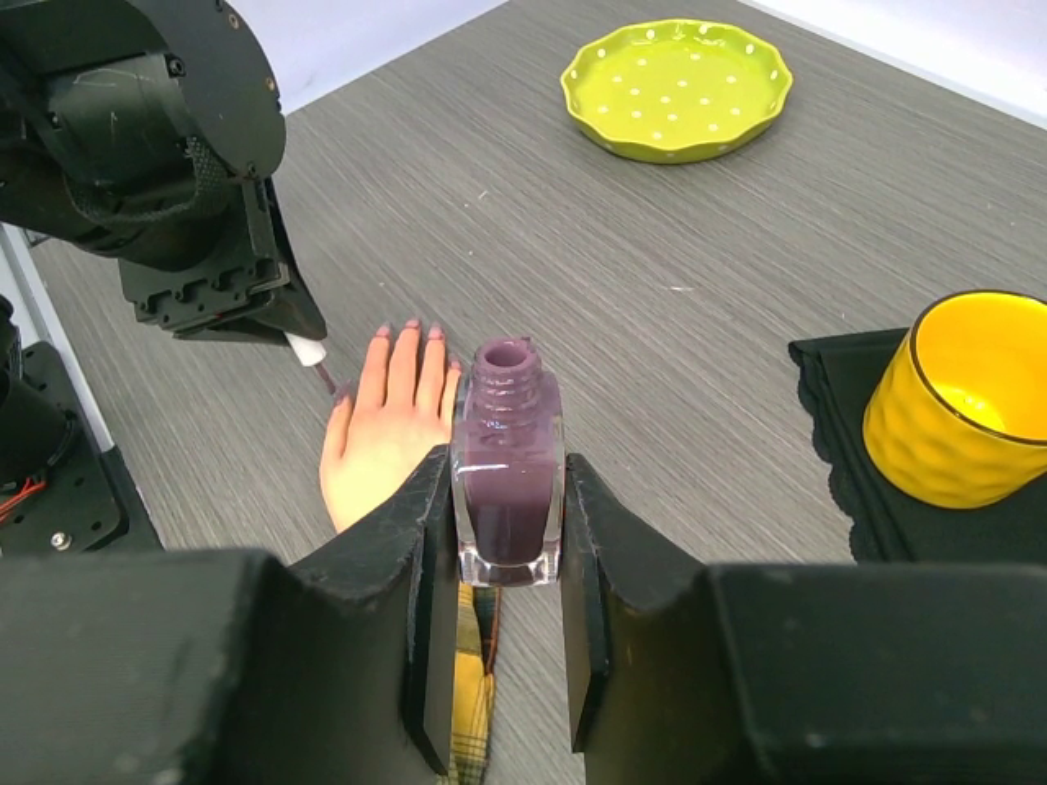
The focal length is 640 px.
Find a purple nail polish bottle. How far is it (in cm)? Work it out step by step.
Position in the image: (507, 442)
Edges: (452, 462), (565, 462)
Apparent size = 565 - 452 = 113 px
Actual size ≈ 2.0 cm
Depth = focal length · actual size / apparent size = 640 · 2.0 / 113 = 11.3 cm
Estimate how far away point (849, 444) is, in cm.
36.7
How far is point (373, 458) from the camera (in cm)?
37.2
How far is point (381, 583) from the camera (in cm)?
7.0
